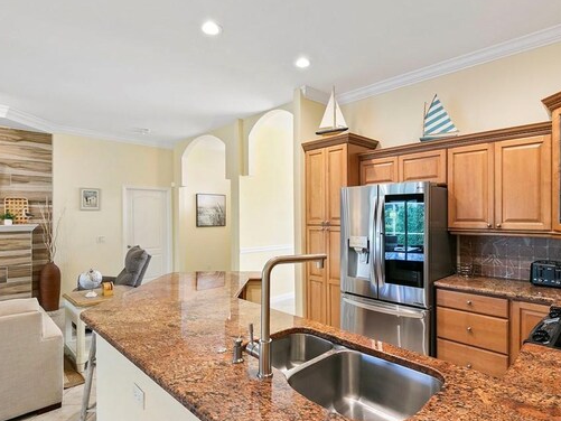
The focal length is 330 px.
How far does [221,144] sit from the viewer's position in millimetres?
6537

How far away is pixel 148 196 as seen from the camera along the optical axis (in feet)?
21.1

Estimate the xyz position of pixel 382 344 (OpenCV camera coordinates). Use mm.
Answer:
(420, 549, 1313)

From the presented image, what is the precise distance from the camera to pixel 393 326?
8.99ft

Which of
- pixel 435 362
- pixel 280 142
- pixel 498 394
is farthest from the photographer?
pixel 280 142

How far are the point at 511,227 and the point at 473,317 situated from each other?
0.77 metres

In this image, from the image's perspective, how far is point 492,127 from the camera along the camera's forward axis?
9.19 ft

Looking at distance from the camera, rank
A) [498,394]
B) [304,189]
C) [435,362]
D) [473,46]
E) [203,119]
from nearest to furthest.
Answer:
[498,394] < [435,362] < [473,46] < [304,189] < [203,119]

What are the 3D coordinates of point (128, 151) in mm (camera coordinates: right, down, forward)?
(-2810, -1088, 6207)

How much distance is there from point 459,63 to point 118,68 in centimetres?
326

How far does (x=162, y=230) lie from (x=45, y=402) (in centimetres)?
419

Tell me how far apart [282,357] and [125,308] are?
3.19 feet

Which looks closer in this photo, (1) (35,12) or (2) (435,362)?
(2) (435,362)

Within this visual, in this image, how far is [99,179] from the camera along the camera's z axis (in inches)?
231

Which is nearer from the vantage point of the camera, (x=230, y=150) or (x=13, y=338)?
(x=13, y=338)

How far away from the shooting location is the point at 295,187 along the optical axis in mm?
3806

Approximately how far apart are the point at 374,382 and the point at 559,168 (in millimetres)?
2040

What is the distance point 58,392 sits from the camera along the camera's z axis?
8.68 ft

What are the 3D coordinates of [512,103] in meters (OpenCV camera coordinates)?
(1.98, -0.91, 2.70)

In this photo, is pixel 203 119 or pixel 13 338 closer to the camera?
pixel 13 338

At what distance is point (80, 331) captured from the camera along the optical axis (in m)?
3.27

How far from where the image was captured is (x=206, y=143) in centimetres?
646

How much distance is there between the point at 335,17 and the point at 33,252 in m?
5.51
